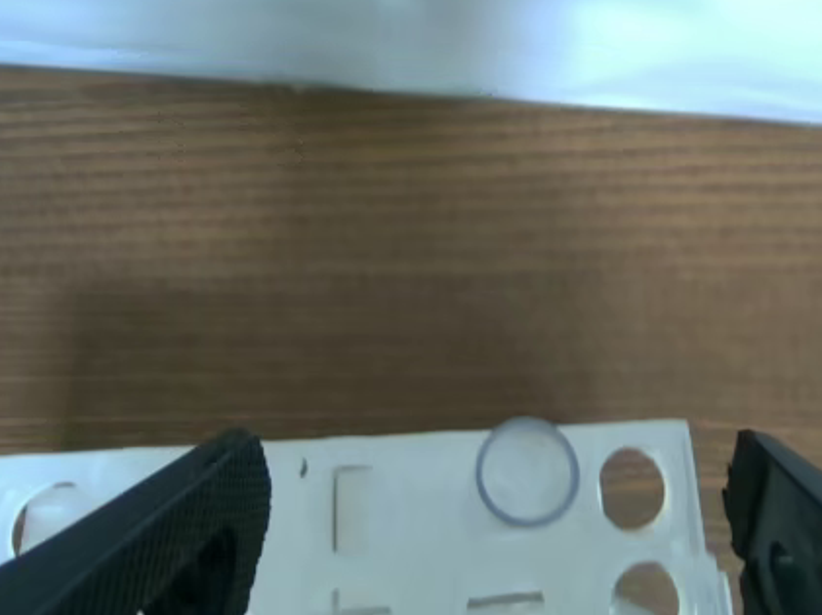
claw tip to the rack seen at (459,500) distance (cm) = 4.2
